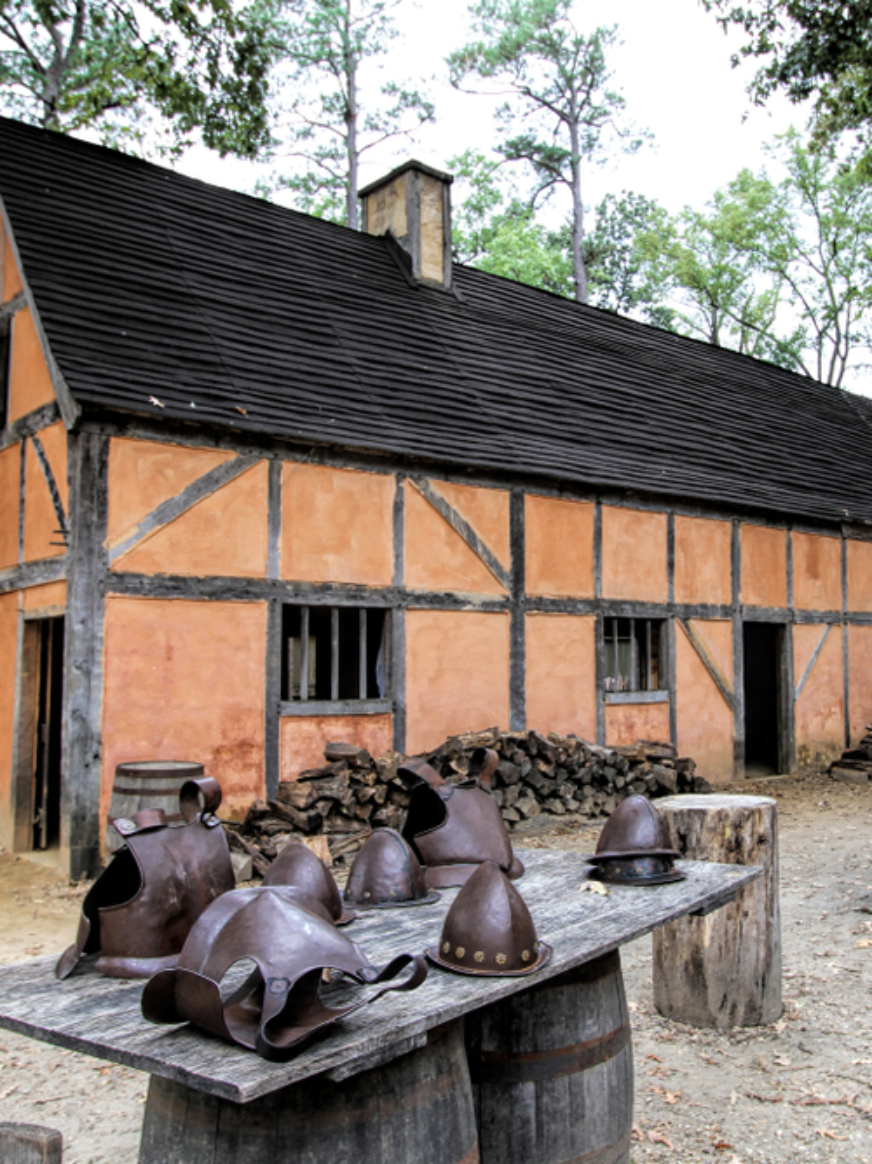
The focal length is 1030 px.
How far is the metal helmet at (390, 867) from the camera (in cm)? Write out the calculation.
Edge pixels: (342, 893), (438, 894)
Physical size ≈ 30.7 cm
Apparent size = √((438 - 342)² + (894 - 893)²) = 96 px
Distance = focal length · physical size / apparent size = 1030 · 30.7 / 96 = 329.4 cm
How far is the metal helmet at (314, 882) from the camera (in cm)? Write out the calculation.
Edge pixels: (268, 868), (355, 916)
Physical size ≈ 27.0 cm
Apparent size = √((355 - 268)² + (916 - 868)²) = 99 px
Distance = focal length · physical size / apparent size = 1030 · 27.0 / 99 = 280.9 cm
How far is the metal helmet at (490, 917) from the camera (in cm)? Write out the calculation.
Edge pixels: (428, 956), (551, 956)
Physical size ≈ 30.4 cm
Apparent size = 551 - 428 = 123 px
Distance = focal length · physical size / apparent size = 1030 · 30.4 / 123 = 254.6 cm
